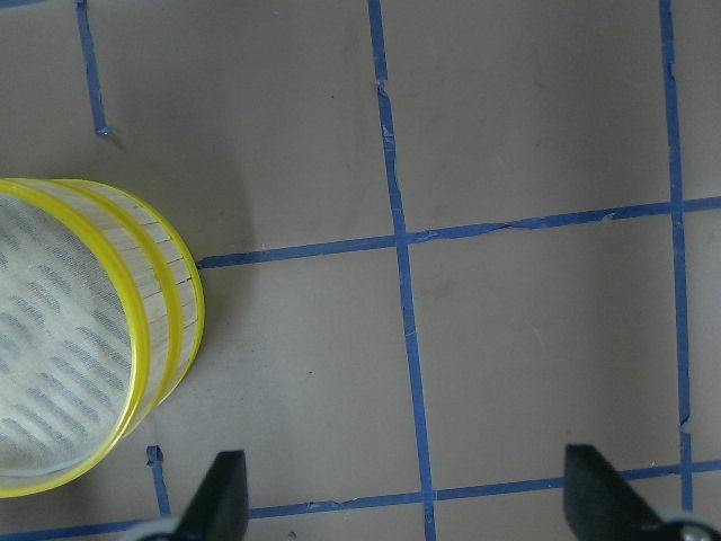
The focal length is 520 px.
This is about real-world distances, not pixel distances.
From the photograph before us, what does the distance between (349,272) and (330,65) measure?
0.566 ft

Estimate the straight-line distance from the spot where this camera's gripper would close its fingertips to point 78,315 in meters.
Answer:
0.303

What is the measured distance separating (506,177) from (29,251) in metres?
0.368

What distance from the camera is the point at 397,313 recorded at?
0.460 m

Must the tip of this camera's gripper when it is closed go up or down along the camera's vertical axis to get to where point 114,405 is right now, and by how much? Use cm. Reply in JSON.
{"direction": "down", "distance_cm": 3.9}

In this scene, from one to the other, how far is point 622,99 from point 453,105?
139 millimetres

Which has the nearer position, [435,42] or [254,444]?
[435,42]

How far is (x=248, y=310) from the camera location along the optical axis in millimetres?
462

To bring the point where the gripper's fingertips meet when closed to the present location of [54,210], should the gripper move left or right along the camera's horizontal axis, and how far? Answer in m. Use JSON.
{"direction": "left", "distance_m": 0.207}

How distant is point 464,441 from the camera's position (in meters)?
0.477

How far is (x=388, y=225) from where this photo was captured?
17.69 inches

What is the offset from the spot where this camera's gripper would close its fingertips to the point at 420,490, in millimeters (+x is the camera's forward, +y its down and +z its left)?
(324, 145, -42)

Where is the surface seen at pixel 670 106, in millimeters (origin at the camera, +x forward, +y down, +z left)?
(431, -137, -256)

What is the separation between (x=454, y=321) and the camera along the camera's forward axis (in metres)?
0.460

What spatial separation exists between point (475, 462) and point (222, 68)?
41.1 cm

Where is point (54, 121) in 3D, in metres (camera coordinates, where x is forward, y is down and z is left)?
(0.441, -0.128, 0.260)

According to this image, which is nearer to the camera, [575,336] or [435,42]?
[435,42]

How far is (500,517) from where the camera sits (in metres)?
0.487

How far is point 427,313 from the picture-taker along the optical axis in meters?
0.460

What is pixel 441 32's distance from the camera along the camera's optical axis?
42.6 cm

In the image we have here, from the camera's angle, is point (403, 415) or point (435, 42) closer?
point (435, 42)

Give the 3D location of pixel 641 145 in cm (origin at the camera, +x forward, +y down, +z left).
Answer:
(43.5, -10.5, -23.3)

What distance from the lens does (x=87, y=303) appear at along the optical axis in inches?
14.61

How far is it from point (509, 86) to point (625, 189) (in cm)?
13.1

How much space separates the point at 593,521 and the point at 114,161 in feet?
1.455
